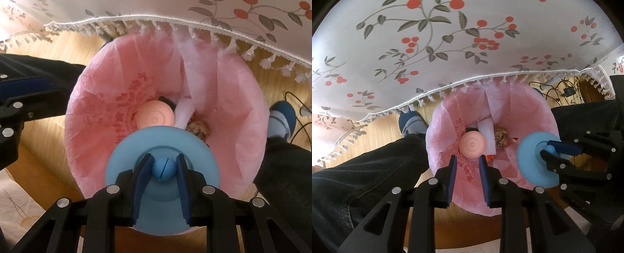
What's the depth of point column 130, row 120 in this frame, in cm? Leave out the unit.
38.3
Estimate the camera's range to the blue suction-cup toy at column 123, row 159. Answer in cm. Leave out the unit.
12.7
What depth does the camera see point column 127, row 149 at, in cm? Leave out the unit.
13.1
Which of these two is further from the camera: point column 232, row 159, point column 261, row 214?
point column 232, row 159
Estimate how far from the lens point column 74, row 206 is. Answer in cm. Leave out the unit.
6.7
